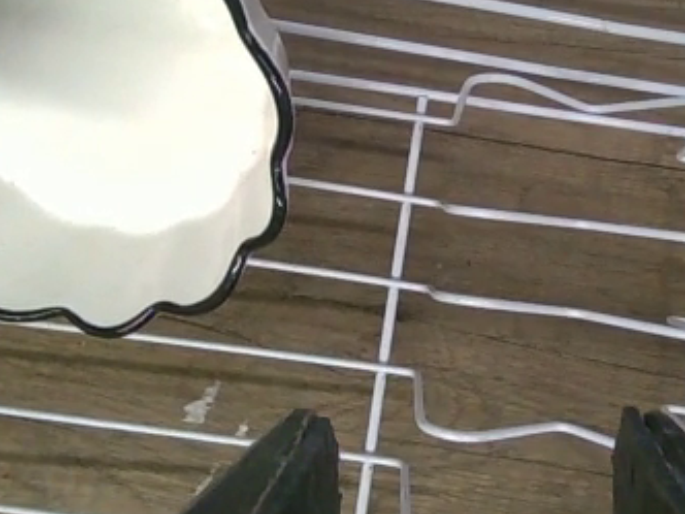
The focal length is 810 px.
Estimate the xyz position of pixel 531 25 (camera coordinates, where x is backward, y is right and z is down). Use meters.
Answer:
(-0.322, 0.079, -0.096)

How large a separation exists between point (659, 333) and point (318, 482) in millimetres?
244

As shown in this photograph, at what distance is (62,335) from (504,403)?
16.2cm

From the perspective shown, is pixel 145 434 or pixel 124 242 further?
pixel 145 434

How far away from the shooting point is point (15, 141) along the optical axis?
0.853 ft

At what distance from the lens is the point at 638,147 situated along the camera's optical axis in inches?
12.27

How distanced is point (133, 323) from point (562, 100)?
18.1cm

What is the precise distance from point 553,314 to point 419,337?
52 millimetres

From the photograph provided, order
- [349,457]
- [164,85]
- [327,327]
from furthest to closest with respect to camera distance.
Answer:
1. [327,327]
2. [349,457]
3. [164,85]

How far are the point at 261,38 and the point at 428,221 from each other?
126 mm

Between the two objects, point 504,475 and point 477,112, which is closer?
point 504,475

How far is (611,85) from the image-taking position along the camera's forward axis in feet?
1.04

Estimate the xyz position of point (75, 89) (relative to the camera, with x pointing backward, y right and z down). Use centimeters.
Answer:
(-25.6, -8.1, -5.2)

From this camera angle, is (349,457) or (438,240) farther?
(438,240)

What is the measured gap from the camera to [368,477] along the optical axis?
0.963ft

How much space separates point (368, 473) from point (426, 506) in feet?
0.08

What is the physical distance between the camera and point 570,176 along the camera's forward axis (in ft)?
1.02

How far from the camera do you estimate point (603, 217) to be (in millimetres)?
308

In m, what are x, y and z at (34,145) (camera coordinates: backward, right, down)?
(-0.261, -0.093, -0.035)

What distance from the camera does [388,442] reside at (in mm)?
299

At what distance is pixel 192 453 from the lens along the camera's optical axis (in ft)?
0.99

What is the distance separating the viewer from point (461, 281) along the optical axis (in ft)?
1.01

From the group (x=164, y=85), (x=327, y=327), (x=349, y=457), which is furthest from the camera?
(x=327, y=327)
